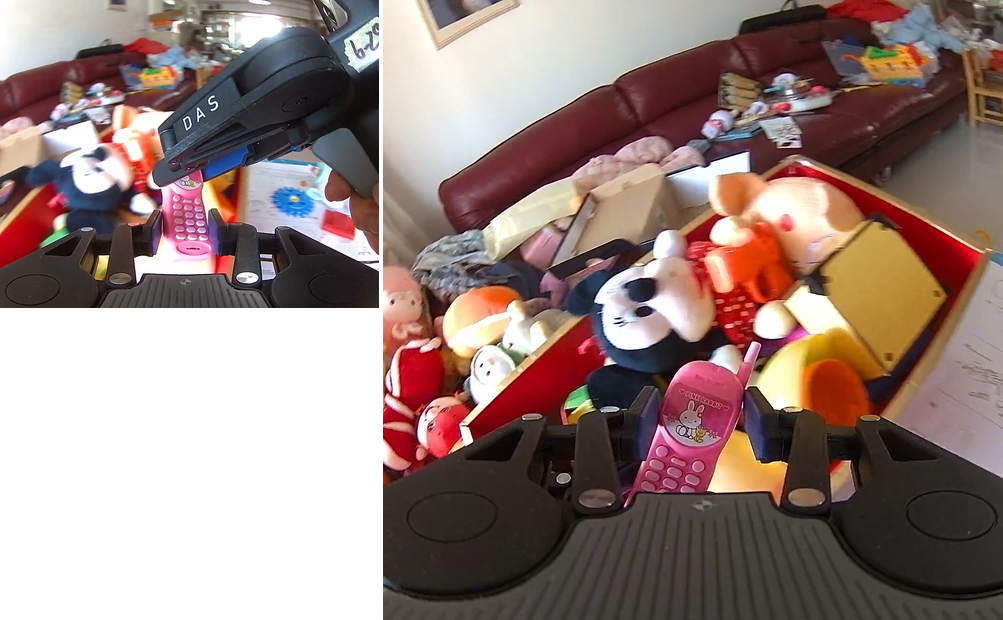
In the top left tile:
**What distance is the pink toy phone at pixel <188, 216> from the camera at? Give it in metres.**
0.14 metres

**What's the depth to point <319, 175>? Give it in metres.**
0.52 metres

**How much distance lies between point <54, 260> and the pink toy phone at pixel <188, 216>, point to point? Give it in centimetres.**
9 centimetres

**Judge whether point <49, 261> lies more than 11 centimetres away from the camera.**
no

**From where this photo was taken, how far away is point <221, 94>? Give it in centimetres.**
8 centimetres

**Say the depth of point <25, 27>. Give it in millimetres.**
1183 millimetres

